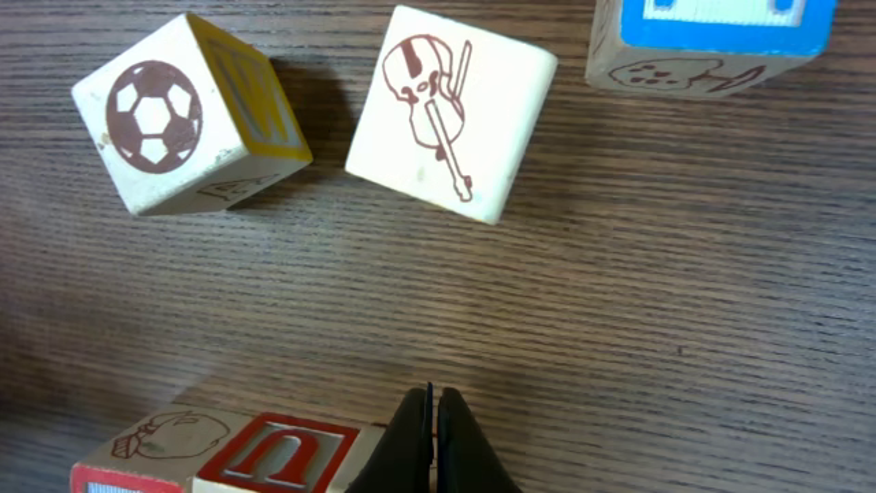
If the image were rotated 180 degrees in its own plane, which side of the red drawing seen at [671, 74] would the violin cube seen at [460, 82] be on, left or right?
Right.
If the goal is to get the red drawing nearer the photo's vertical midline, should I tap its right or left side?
Right.
